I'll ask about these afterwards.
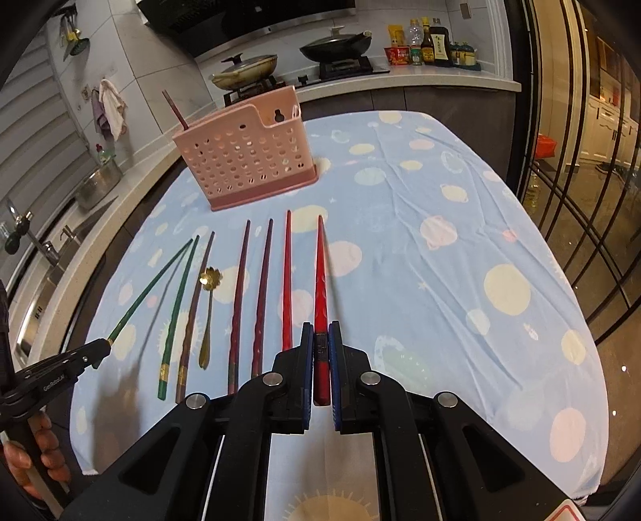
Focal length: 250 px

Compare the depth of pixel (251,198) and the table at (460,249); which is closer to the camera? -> The table at (460,249) sits closer.
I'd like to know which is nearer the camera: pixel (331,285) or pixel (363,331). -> Pixel (363,331) is closer to the camera.
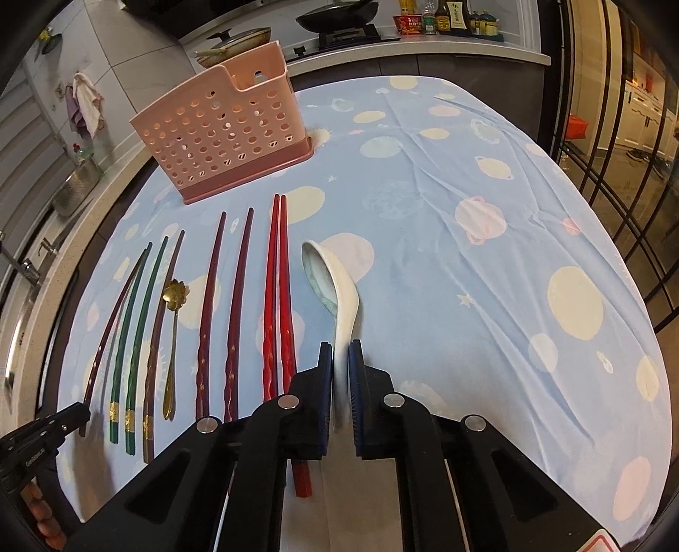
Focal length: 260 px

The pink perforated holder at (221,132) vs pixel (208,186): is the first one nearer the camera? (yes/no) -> yes
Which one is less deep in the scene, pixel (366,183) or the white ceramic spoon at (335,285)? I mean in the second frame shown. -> It's the white ceramic spoon at (335,285).
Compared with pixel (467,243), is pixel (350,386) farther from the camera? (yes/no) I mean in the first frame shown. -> no
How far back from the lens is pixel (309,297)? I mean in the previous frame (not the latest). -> Looks like 9.0 in.
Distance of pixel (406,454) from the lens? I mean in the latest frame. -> 2.0 in, roughly.
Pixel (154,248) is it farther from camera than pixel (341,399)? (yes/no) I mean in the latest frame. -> yes
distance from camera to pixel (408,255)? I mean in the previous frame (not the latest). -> 9.0 in or so.
